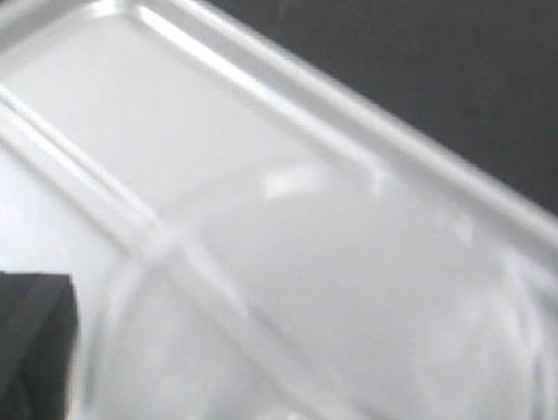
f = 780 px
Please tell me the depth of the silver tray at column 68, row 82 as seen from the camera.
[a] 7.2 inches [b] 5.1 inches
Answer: a
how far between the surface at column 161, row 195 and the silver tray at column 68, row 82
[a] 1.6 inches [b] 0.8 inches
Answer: a
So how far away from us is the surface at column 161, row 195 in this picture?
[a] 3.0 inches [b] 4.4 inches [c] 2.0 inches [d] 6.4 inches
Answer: d
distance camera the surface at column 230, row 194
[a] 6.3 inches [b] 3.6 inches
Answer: a
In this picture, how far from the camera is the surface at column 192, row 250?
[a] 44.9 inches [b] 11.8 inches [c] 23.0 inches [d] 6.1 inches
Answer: d
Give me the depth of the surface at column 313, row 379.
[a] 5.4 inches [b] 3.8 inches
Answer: a
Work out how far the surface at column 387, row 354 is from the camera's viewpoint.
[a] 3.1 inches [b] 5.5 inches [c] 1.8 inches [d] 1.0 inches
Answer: b
